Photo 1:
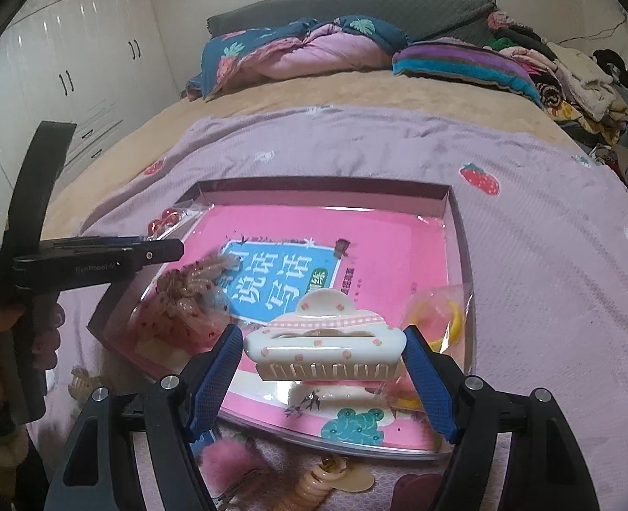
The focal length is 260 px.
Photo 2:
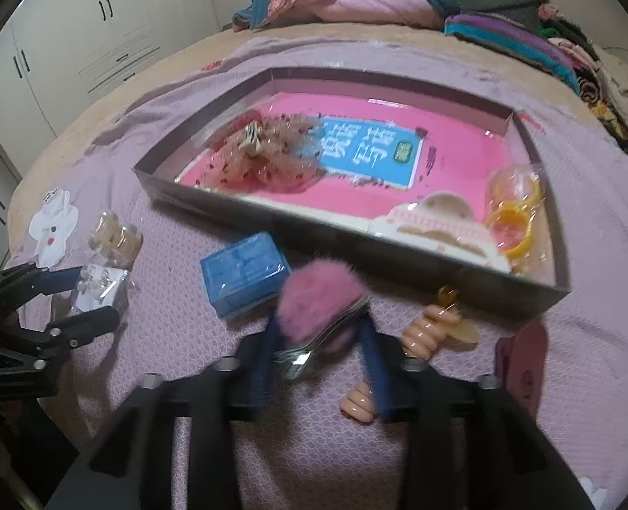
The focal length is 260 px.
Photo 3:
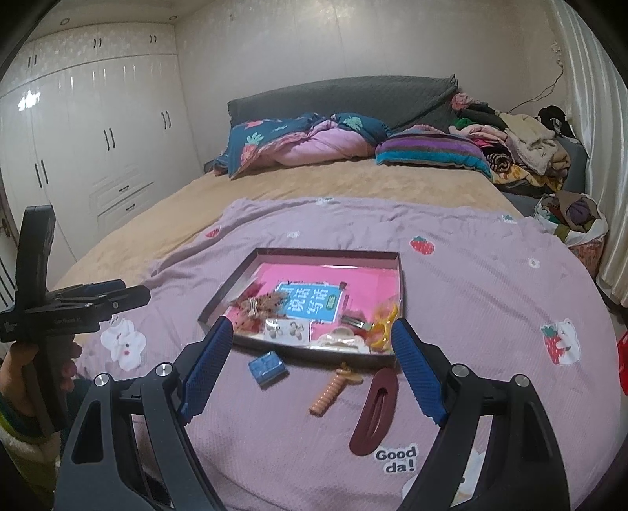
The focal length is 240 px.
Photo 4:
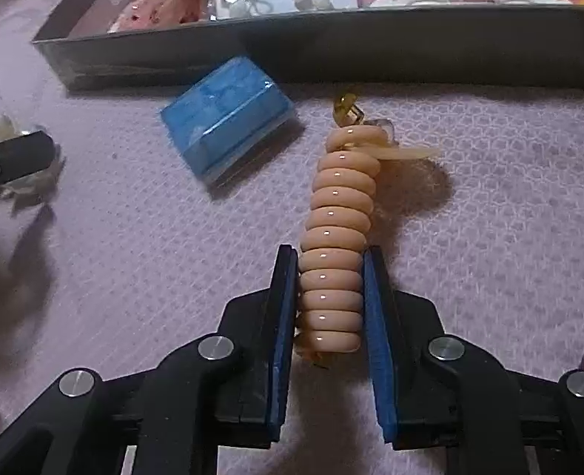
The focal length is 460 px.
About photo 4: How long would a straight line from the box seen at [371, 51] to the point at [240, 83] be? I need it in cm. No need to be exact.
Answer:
5 centimetres
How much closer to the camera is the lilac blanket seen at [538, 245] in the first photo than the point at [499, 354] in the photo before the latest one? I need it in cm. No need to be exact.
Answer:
5 centimetres
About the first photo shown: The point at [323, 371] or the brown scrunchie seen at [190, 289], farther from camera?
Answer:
The brown scrunchie seen at [190, 289]
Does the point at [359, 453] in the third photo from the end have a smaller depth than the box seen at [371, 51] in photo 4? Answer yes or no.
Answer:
Yes
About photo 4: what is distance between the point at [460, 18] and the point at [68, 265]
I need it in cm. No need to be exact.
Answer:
18 centimetres
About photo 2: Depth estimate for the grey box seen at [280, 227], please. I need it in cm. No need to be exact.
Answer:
13 centimetres
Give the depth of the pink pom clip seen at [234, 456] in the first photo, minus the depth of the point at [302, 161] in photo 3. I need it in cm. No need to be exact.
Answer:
-122 centimetres
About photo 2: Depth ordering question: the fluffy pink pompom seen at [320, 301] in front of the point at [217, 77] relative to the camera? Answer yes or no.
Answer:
Yes
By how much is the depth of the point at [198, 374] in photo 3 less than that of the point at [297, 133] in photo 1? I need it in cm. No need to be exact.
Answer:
35 centimetres
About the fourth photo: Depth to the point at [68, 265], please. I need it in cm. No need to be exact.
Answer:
18 centimetres
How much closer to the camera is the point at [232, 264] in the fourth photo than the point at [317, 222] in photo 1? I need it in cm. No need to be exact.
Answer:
12 centimetres
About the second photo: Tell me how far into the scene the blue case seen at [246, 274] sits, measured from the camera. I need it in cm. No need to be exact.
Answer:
12 centimetres
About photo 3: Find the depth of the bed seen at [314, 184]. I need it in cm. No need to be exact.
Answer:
100 centimetres
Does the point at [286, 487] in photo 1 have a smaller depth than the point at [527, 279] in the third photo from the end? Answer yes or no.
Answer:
No
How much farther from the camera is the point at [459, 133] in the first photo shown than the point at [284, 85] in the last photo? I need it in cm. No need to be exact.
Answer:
20 centimetres
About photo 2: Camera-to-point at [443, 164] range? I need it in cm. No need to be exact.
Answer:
18 centimetres
